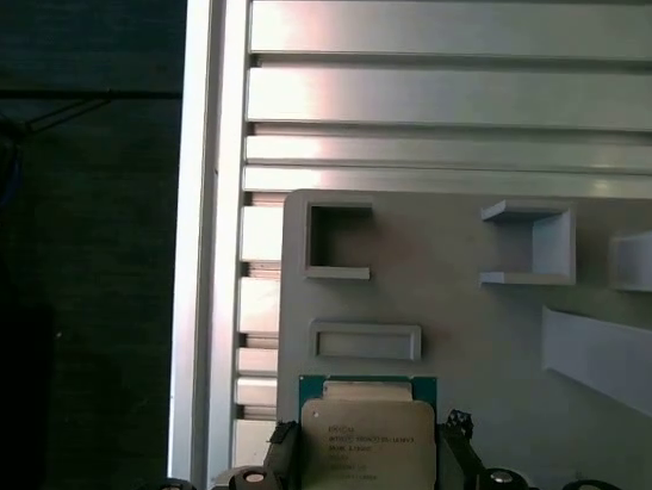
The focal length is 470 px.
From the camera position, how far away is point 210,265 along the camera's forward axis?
0.273 meters

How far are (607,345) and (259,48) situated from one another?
0.763ft

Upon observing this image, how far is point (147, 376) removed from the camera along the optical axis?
3.653 ft

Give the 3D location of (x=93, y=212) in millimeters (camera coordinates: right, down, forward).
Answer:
(-561, -78, 1150)

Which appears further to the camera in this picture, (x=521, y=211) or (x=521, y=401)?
(x=521, y=401)

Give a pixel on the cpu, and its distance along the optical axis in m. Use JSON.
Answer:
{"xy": [366, 461], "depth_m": 0.149}

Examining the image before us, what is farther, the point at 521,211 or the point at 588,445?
the point at 588,445

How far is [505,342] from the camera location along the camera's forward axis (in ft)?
0.818

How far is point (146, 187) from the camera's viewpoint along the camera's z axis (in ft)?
3.744

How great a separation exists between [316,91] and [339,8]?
4.9cm

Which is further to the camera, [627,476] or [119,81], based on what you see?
[119,81]

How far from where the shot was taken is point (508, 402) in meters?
0.248

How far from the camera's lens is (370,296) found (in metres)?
0.256

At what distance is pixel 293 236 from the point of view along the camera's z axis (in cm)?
26.0

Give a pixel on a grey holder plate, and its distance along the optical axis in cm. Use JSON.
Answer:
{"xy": [495, 354], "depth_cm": 24.9}

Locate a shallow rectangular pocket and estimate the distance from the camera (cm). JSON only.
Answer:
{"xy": [366, 341], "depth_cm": 24.3}

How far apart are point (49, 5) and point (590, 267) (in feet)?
4.601

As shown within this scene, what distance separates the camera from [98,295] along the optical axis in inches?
44.72

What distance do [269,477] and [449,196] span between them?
183 millimetres

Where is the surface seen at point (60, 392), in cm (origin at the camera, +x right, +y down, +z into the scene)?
(-63.3, 35.3, 112.7)
